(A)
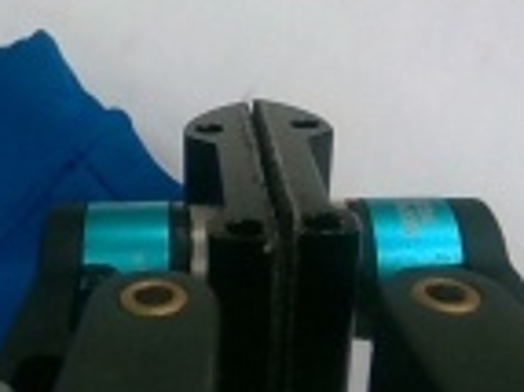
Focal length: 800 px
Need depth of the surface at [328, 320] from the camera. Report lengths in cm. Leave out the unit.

8.8

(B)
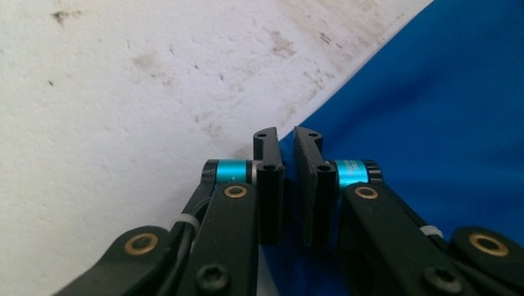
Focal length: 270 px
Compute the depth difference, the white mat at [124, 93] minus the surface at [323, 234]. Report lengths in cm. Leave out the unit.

3.9

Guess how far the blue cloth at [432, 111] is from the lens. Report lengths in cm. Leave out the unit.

15.1

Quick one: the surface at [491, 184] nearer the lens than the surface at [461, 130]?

Yes

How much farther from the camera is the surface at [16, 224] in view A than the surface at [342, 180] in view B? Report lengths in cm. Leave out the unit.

5.0

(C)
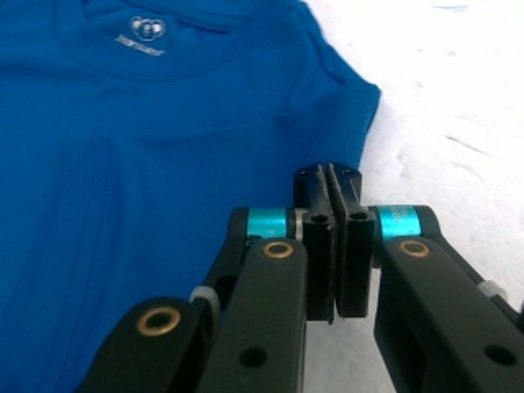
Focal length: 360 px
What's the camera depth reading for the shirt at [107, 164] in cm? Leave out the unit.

14.3

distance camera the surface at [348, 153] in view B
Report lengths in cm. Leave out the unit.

12.5

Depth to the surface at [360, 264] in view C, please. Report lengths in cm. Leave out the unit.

8.2

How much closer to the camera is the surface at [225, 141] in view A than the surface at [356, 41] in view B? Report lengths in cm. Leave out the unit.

7.0

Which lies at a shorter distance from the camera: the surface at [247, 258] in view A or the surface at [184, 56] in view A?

surface at [247, 258] in view A

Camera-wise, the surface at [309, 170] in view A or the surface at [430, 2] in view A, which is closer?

surface at [309, 170] in view A

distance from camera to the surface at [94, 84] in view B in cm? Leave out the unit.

12.2

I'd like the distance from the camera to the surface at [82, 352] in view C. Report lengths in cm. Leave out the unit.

11.2

